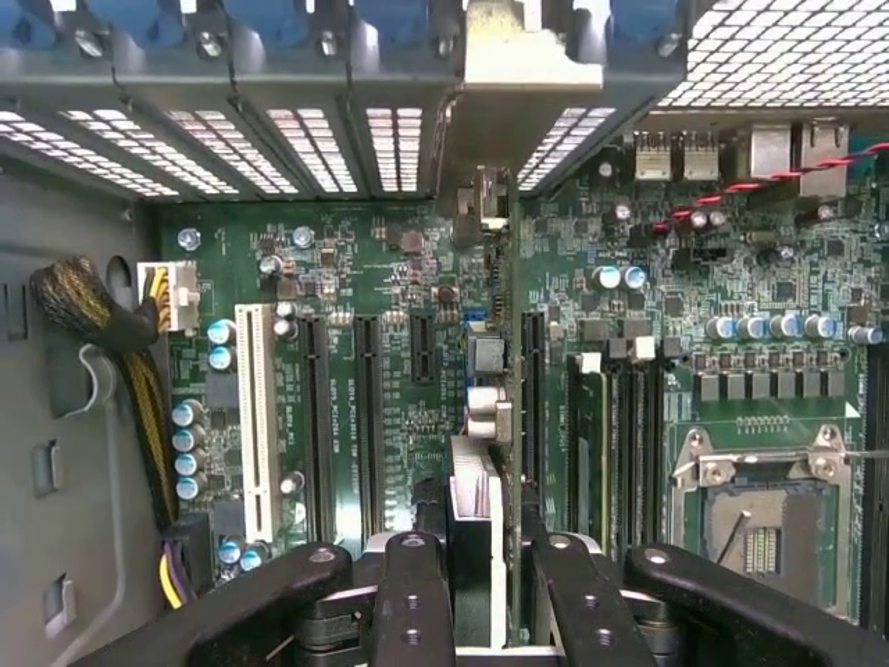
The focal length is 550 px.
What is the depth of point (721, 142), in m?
0.197
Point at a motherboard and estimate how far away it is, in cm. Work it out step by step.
Pixel: (696, 346)
Edge pixels: (169, 351), (864, 391)
Apparent size = √((864 − 169)² + (391 − 351)²) = 696 px
Actual size ≈ 27.6 cm
Depth = focal length × actual size / apparent size = 550 × 27.6 / 696 = 21.8 cm
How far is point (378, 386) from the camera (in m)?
0.207
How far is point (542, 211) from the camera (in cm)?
20.9
